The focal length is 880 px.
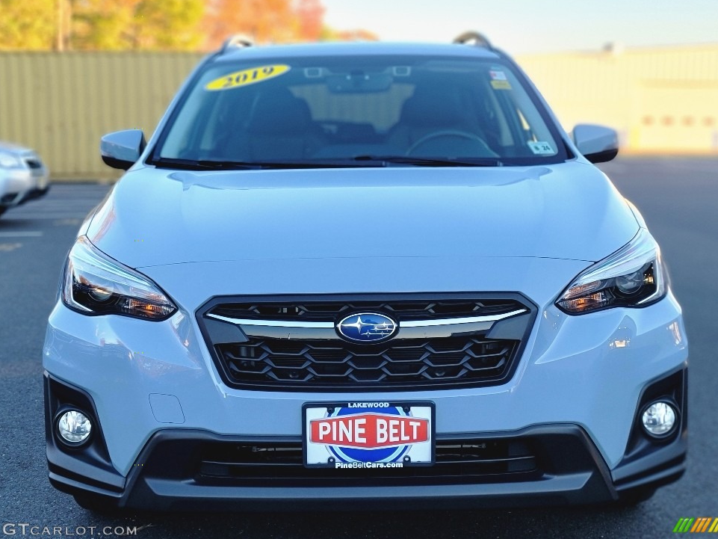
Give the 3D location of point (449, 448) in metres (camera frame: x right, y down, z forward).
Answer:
(0.23, 0.45, 2.21)

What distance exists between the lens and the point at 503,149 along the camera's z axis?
349 cm

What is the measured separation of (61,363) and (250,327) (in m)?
0.54

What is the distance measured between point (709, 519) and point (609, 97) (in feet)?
180

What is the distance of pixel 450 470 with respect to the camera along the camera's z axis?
7.25 ft

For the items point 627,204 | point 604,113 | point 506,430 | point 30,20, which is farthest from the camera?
point 604,113

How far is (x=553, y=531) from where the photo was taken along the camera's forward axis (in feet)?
9.07

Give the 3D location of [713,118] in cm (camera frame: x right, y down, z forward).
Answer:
(2172, -925, 5375)

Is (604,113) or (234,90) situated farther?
(604,113)

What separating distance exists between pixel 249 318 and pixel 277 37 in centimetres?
5144

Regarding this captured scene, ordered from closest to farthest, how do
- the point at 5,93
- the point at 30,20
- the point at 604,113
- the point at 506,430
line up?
1. the point at 506,430
2. the point at 5,93
3. the point at 30,20
4. the point at 604,113

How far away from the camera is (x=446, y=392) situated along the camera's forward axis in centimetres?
216

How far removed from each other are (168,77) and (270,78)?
19.9 meters

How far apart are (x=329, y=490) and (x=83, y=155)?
2161 centimetres

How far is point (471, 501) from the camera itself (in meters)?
2.16

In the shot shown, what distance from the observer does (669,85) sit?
5498 cm

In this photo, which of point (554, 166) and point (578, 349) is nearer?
point (578, 349)

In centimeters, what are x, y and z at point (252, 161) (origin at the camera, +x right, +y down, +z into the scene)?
(-40, -40, 328)

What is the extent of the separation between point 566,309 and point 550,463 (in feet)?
1.28

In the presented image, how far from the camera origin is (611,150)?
355 centimetres

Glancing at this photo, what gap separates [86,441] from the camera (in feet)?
7.56

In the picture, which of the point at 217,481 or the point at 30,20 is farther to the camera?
the point at 30,20

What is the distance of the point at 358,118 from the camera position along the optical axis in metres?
22.5
